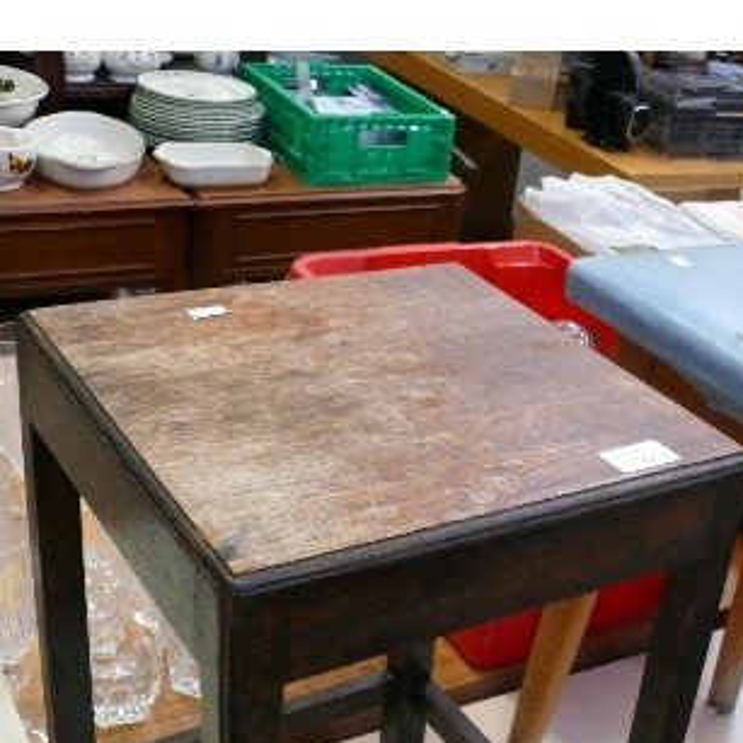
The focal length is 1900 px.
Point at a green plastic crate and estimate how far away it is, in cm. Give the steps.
Position in the image: (352, 134)
Edge pixels: (240, 76), (448, 153)
Size in pixels = √((448 - 240)² + (153 - 76)²) = 222 px
Real size ≈ 43.4 cm
Depth = focal length · real size / size in pixels = 1900 · 43.4 / 222 = 371.4 cm
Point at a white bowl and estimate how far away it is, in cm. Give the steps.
Position in the image: (88, 148)
Edge pixels: (27, 129), (141, 158)
Size in pixels = √((141 - 27)² + (158 - 129)²) = 118 px
Real size ≈ 21.6 cm
Depth = focal length · real size / size in pixels = 1900 · 21.6 / 118 = 347.8 cm
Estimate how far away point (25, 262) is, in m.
3.405
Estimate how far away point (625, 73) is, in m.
3.900
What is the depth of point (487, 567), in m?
1.765
